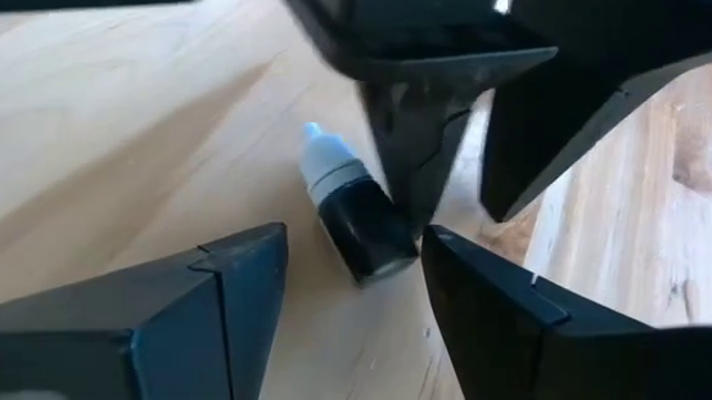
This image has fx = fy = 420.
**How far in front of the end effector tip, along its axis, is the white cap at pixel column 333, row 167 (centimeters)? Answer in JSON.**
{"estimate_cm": 0.8}

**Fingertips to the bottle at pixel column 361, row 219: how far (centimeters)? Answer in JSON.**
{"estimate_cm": 1.0}

